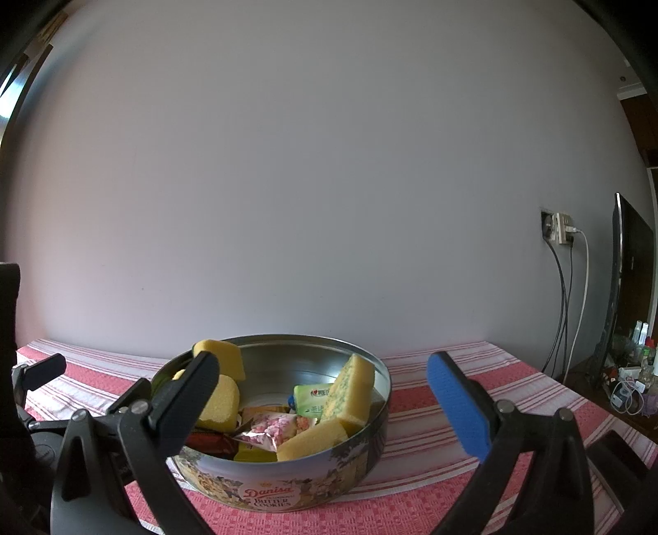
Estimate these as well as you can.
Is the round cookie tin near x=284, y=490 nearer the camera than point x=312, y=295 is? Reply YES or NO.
YES
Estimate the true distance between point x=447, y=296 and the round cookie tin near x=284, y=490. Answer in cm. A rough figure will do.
40 centimeters
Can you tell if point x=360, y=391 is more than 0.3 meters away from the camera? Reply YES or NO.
NO
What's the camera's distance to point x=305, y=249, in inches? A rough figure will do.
15 inches
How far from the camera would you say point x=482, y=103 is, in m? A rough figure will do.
0.33 meters
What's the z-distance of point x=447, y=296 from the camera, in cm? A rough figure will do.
42 centimeters
